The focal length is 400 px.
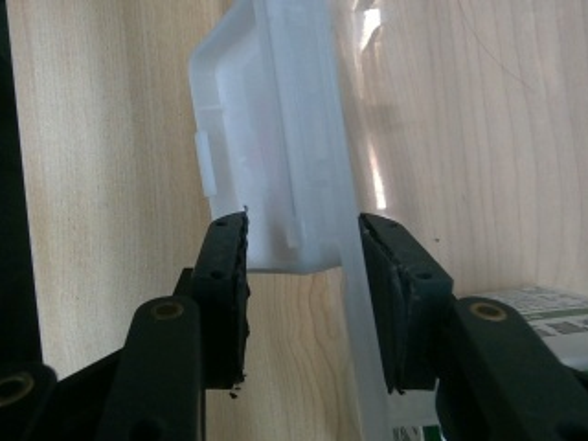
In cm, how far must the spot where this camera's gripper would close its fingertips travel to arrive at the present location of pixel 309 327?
7.1

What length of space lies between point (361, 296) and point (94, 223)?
0.135 metres

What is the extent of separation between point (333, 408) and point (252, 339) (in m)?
0.045

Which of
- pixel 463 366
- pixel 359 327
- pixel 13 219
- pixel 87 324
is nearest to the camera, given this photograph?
pixel 463 366

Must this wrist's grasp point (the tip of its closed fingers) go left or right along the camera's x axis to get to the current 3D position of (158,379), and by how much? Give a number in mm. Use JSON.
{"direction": "left", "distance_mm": 20}

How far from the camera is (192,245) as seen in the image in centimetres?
17.1

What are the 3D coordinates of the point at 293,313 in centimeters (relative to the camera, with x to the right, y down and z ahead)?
(-0.1, 4.0, 17.2)

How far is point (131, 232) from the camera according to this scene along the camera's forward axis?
17.0 cm

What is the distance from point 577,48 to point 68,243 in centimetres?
23.4

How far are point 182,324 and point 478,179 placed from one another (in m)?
0.149

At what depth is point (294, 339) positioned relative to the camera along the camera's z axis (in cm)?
17.1

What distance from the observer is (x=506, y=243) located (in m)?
0.174

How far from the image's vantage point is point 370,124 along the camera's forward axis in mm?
173

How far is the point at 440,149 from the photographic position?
0.570 ft

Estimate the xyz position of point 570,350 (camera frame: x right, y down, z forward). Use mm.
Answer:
(55, 26, 83)

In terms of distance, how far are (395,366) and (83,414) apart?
2.19 inches

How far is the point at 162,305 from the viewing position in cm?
7.0

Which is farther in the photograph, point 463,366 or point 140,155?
point 140,155

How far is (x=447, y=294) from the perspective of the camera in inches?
2.86

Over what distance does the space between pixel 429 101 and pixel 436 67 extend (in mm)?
15

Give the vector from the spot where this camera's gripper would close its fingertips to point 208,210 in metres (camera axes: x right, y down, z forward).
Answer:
(-0.039, -0.011, 0.059)

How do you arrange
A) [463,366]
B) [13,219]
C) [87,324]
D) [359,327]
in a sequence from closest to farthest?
1. [463,366]
2. [359,327]
3. [87,324]
4. [13,219]

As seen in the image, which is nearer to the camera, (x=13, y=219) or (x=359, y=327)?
(x=359, y=327)

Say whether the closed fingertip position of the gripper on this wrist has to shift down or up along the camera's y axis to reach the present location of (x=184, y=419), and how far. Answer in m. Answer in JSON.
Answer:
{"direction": "down", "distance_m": 0.018}

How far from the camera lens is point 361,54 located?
174mm

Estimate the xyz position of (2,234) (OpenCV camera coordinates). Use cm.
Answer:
(-15.3, 0.7, 19.9)
